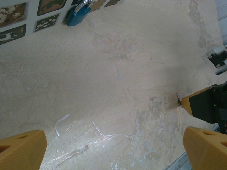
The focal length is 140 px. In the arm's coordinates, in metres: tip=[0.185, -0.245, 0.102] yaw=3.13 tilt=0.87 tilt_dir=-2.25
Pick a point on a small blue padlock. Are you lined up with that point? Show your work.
Small blue padlock: pixel (78, 14)
Going straight down, the gripper lands at: (69, 124)
Offset right in the picture ≈ -0.010 m (measured in the arm's xy plane; from this camera angle, the point appears right of the landing spot)
Offset up in the picture ≈ 0.120 m
Picture right, in the arm's axes = (cos(yaw), sin(yaw)) = (cos(3.13), sin(3.13)) = (-1.000, 0.012)
Picture up, in the arm's axes = (-sin(yaw), cos(yaw)) = (-0.012, -1.000)
Move = offset right × picture right + offset up × picture up = -0.010 × (-1.000, 0.012) + 0.120 × (-0.012, -1.000) = (0.009, -0.120) m
Goal = tip + move = (0.185, -0.245) + (0.009, -0.120) = (0.194, -0.365) m
Distance to move = √(0.009² + (-0.120)²) = 0.120 m
Lined up (within 0.02 m)? 0.120 ≥ 0.02, so no
